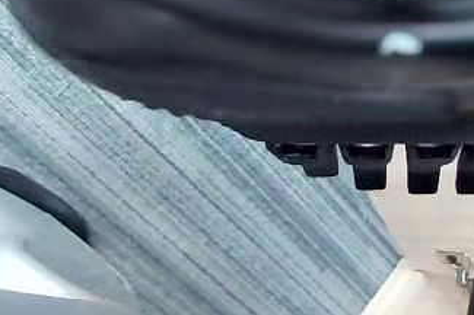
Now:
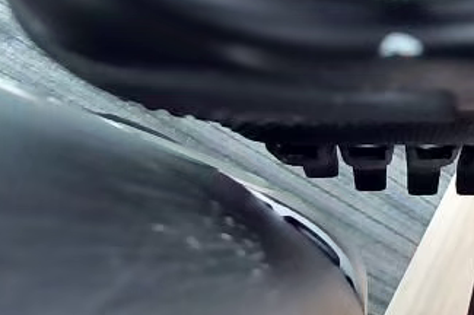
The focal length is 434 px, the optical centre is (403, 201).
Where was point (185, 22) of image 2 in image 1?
on the gripper
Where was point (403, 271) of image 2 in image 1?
out of view
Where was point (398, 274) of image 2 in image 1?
out of view
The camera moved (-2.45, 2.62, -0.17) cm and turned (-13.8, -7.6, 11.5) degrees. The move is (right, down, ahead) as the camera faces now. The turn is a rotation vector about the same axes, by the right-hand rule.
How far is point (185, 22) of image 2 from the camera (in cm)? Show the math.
In image 1: it moves with the camera, so can't triangulate
Estimated depth ≈ 5.0 cm
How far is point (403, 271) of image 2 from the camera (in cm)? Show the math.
In image 1: out of view, so can't triangulate
Estimated depth ≈ 68.7 cm
